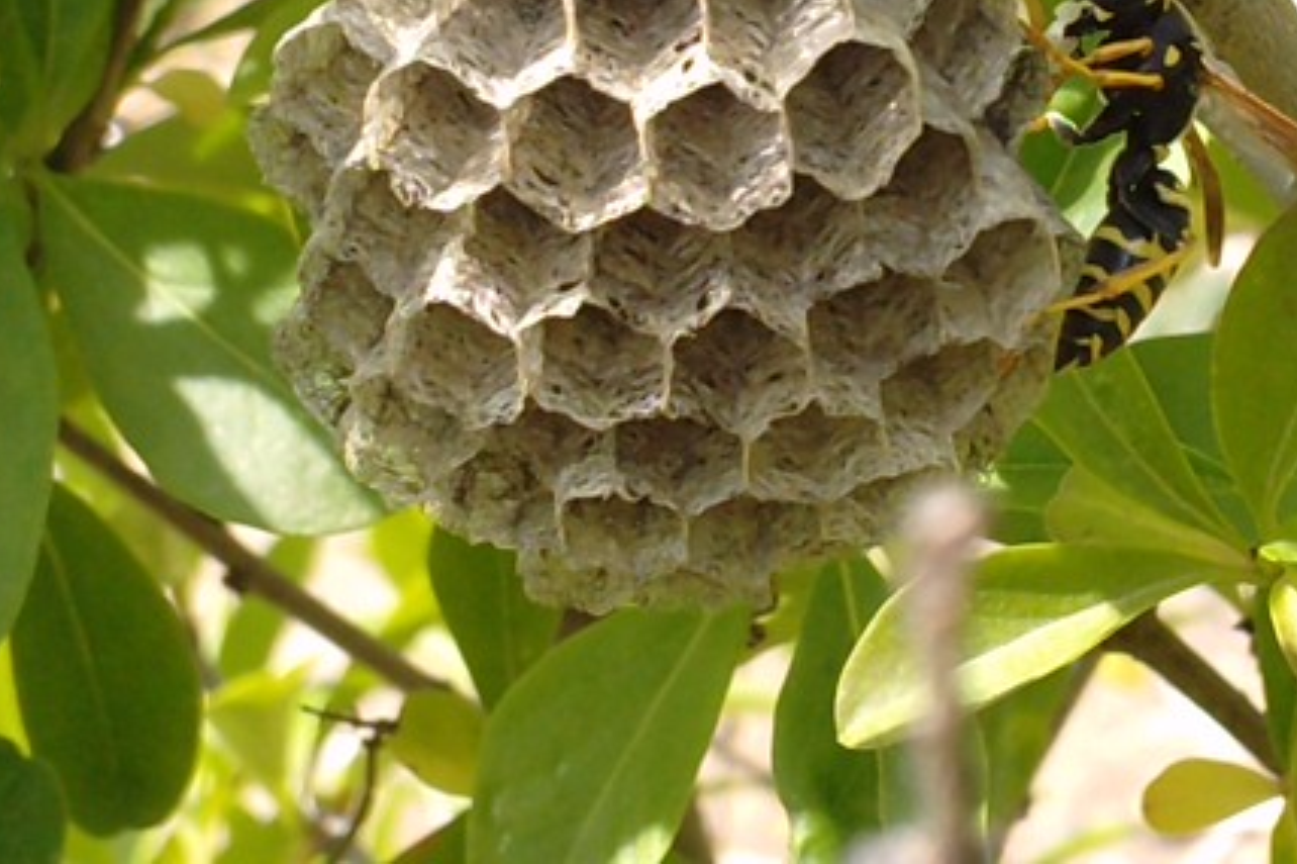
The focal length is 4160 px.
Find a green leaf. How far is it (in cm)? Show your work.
Location: (1007, 629)
Edge pixels: (837, 704), (1213, 568)
Span in pixels = √((1213 − 837)² + (704 − 568)²) = 400 px
Real span ≈ 1.6 cm
Depth = focal length × real span ÷ span in pixels = 4160 × 1.6 ÷ 400 = 16.6 cm
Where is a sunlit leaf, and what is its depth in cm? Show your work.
Location: (104, 677)
Edge pixels: (62, 489), (137, 826)
Span in pixels = √((137 − 62)² + (826 − 489)²) = 345 px
Real span ≈ 1.8 cm
Depth = focal length × real span ÷ span in pixels = 4160 × 1.8 ÷ 345 = 21.7 cm
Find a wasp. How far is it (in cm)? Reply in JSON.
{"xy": [1162, 119], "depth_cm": 17.5}
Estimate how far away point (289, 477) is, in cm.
18.7
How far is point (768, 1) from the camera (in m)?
0.16
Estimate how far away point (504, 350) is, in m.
0.16
